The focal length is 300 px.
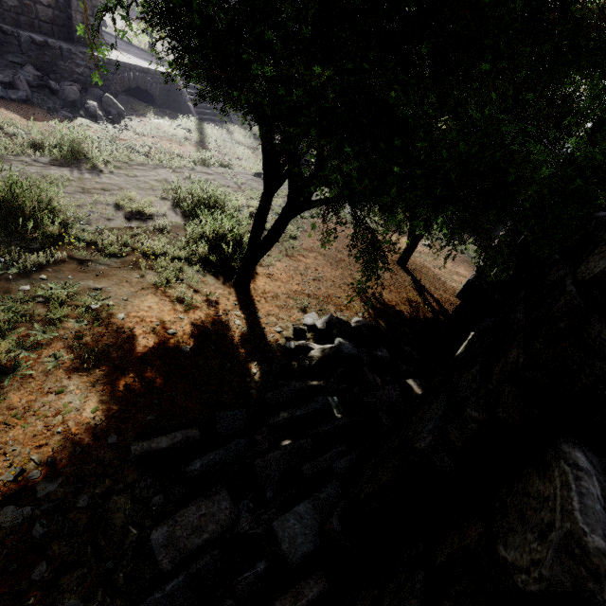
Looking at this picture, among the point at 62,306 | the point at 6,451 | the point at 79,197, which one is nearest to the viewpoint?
the point at 6,451

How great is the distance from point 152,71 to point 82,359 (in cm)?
1589

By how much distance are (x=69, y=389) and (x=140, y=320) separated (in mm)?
1402

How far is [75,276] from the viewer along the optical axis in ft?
16.1

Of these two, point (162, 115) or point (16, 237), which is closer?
point (16, 237)

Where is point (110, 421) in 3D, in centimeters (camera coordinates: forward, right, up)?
(342, -217, -134)

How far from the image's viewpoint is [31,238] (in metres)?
5.11

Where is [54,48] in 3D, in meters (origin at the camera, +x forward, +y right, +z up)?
(10.97, -9.00, 9.20)

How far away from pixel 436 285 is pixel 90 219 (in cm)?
1031

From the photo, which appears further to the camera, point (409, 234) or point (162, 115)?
point (162, 115)

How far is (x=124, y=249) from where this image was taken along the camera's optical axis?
229 inches

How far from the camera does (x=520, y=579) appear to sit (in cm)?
101

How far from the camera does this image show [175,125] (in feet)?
42.7

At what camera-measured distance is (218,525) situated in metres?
2.84

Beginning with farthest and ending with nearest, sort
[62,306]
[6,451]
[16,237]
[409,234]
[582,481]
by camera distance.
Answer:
[409,234]
[16,237]
[62,306]
[6,451]
[582,481]

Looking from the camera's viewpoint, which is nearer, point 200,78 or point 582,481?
point 582,481

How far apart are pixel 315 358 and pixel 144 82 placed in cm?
1605

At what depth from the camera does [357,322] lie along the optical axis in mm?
6441

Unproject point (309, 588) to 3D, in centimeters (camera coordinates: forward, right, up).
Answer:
(243, 5, -229)

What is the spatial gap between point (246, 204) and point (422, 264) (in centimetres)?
721

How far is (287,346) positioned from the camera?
5.37 m

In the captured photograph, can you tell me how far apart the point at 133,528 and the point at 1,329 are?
2970 mm

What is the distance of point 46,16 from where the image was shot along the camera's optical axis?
37.4 feet
